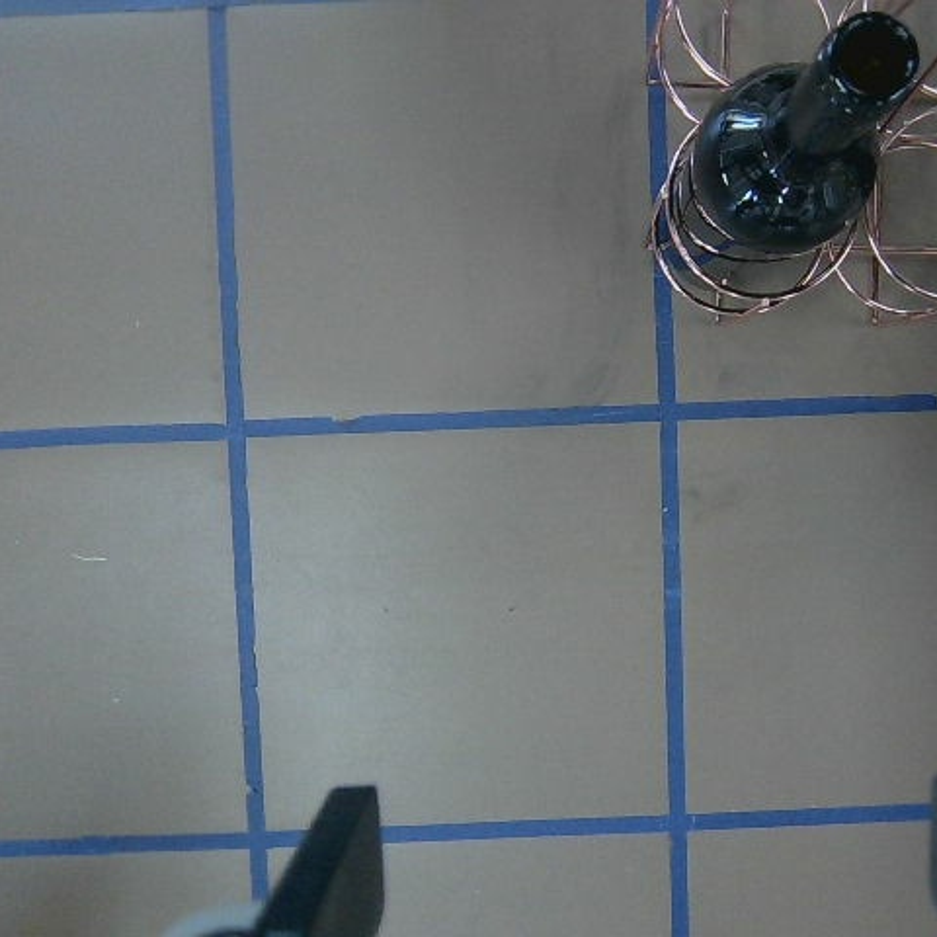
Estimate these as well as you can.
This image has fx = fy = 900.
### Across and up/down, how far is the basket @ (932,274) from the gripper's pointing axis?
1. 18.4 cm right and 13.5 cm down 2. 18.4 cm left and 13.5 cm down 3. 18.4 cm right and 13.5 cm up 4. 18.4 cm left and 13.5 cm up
3

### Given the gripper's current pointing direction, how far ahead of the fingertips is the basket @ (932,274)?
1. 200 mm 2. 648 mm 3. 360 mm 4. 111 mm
3

